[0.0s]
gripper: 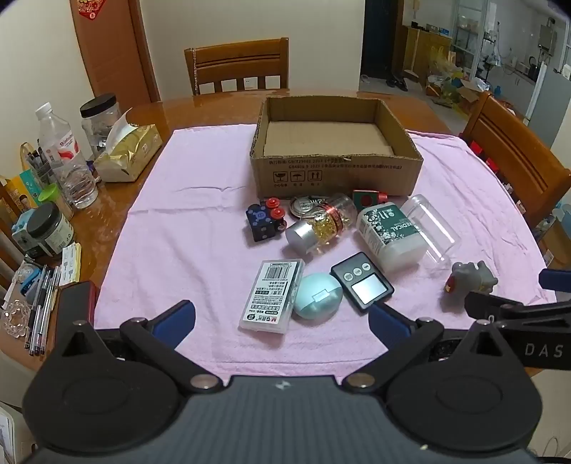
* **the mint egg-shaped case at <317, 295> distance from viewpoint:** 275mm.
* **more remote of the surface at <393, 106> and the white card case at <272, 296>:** The surface at <393, 106>.
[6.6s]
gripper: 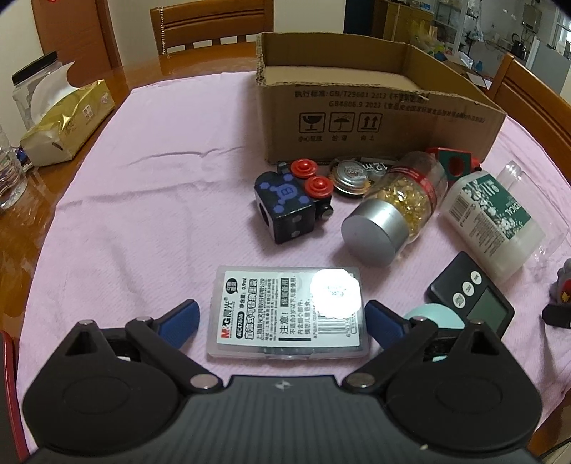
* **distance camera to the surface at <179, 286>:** 159mm.
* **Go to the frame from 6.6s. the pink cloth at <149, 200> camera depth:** 201mm.
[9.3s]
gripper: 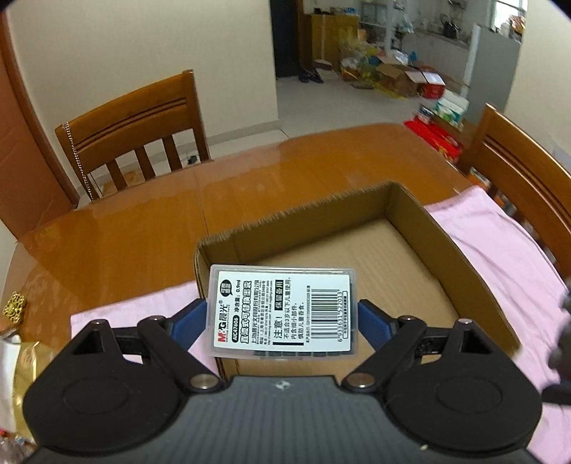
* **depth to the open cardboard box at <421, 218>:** 274mm.
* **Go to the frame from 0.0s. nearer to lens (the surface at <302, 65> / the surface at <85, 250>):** The surface at <85, 250>.
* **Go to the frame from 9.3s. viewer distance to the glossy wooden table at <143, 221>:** 383mm.
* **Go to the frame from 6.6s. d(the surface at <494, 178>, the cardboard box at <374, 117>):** 118mm.
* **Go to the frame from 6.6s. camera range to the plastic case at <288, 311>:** 139mm.
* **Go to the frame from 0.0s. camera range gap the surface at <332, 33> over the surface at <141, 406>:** 1551mm.
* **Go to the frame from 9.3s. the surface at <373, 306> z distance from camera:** 128mm.
